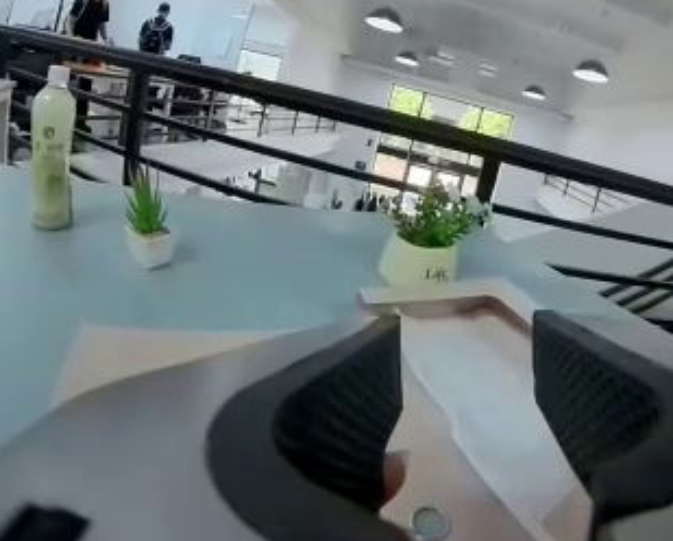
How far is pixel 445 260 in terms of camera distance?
0.507 m

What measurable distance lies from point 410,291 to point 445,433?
177 millimetres

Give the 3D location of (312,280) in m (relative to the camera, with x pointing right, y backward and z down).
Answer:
(-0.035, -0.516, 0.014)

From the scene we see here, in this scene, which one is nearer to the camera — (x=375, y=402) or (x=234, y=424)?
(x=234, y=424)

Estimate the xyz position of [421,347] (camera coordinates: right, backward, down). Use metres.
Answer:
(0.093, -0.390, 0.092)

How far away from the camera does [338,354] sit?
0.288 feet

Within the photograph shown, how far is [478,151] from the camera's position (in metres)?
0.909

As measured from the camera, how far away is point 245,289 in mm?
469

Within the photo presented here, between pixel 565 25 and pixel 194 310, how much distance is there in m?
5.501

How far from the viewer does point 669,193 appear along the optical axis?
0.772m

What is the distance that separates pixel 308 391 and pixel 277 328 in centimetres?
34.3

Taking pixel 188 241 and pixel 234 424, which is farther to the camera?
pixel 188 241

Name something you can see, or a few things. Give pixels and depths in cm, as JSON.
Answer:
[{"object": "sheet", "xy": [480, 398], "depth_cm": 32.6}]

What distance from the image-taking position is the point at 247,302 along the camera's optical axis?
44.6 cm

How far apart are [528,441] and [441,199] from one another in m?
0.333

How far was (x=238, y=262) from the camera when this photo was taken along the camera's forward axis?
52.1 centimetres

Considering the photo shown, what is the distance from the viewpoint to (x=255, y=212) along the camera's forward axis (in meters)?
0.704
